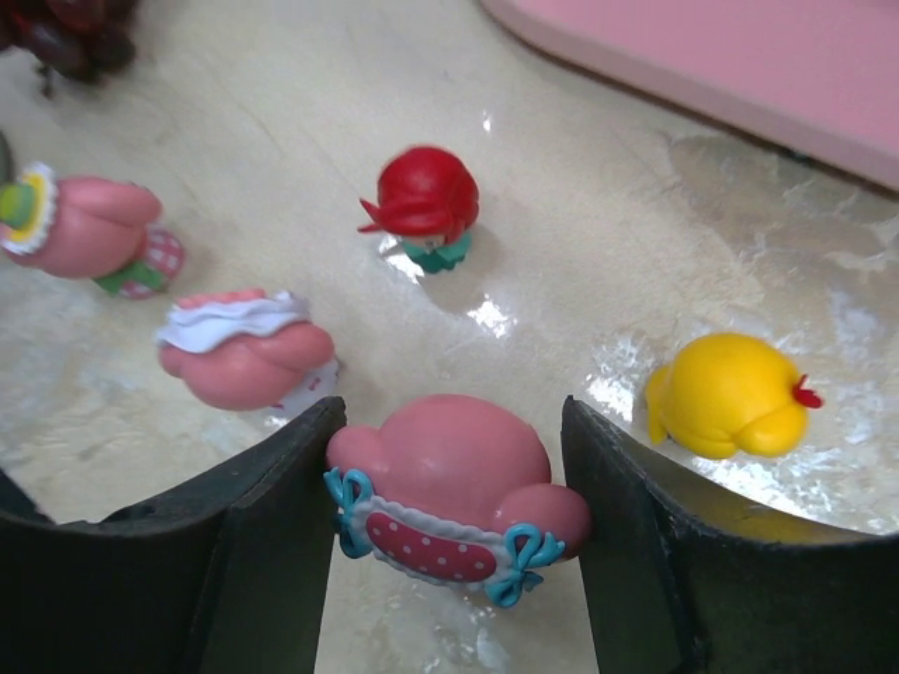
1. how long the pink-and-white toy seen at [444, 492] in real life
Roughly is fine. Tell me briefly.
5 cm end to end.
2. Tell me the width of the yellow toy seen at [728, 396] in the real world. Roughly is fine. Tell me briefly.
I'd say 3 cm.
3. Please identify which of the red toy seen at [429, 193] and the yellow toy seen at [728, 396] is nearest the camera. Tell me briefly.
The yellow toy is closer to the camera.
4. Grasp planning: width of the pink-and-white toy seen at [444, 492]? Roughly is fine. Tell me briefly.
Looks like 4 cm.
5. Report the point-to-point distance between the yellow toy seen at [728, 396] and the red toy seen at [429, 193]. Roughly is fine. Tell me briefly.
Around 11 cm.
